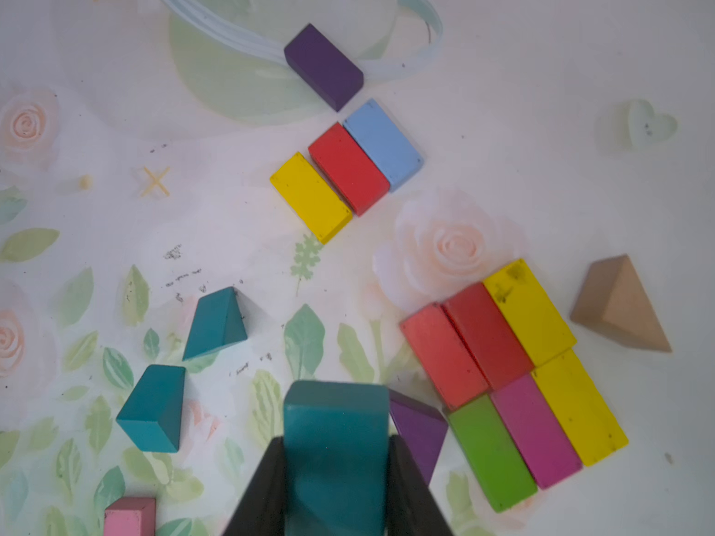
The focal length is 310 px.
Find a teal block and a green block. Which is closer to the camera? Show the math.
Teal block: pixel (335, 439), depth ≈ 8.3 cm
Green block: pixel (504, 477), depth ≈ 19.0 cm
Depths: 8.3 < 19.0
Closer: teal block
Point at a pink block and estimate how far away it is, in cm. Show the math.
Position in the image: (550, 456)
Opposite edges: (515, 442), (556, 420)
Size in the image = √((556 - 515)² + (442 - 420)²) = 47 px
Physical size ≈ 2.8 cm
Distance = focal length · physical size / size in the image = 310 · 2.8 / 47 = 18.5 cm
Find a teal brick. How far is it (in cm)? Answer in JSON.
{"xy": [219, 327], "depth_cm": 20.6}
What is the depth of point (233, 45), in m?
0.254
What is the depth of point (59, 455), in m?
0.234
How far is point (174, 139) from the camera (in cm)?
25.0
